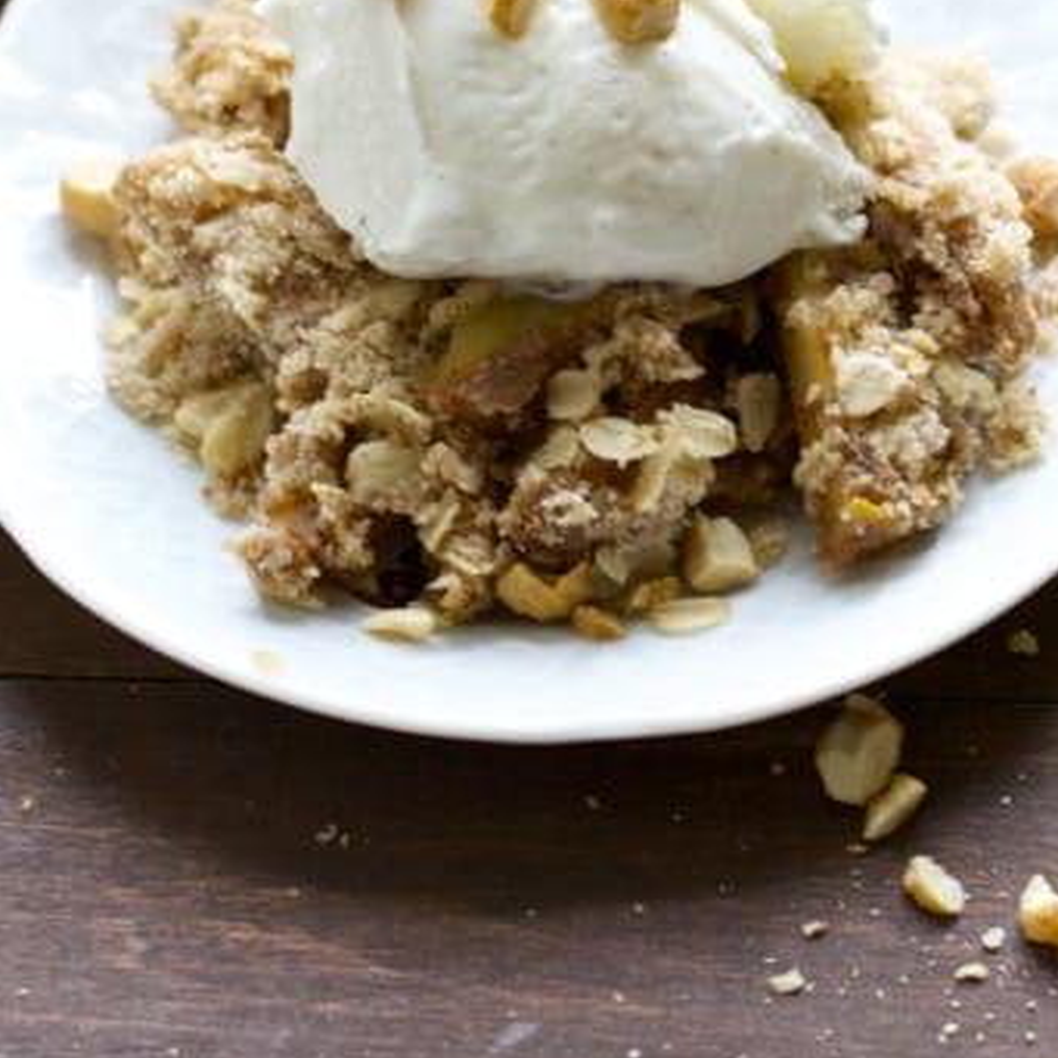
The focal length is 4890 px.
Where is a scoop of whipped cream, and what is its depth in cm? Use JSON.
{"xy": [566, 63], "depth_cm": 54.4}
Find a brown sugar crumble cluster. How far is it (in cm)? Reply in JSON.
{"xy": [575, 380], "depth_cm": 54.8}
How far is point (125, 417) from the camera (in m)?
0.561
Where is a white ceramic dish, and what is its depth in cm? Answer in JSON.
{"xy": [516, 677], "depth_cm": 53.6}
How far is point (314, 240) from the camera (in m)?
0.560
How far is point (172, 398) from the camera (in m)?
0.561
